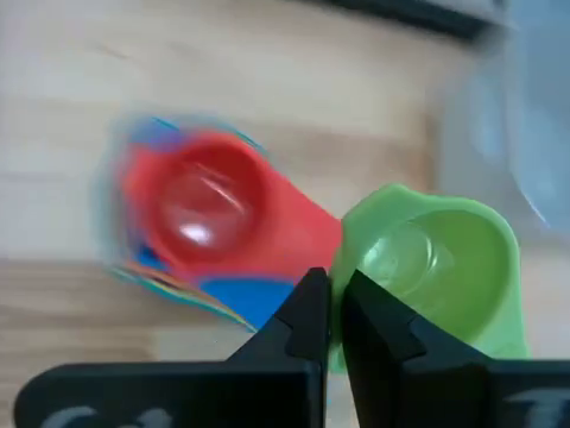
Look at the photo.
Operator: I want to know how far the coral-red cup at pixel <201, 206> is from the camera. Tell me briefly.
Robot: Roughly 19 centimetres.
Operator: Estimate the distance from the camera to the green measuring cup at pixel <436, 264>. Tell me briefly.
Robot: Somewhere near 13 centimetres.
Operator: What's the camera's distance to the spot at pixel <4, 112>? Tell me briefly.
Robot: Depth: 22 centimetres.
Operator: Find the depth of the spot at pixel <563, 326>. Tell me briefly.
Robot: Looks like 34 centimetres.
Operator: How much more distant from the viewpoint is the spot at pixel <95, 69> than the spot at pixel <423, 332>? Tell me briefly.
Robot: The spot at pixel <95, 69> is farther by 17 centimetres.
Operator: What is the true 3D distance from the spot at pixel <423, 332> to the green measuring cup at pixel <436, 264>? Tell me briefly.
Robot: Roughly 6 centimetres.
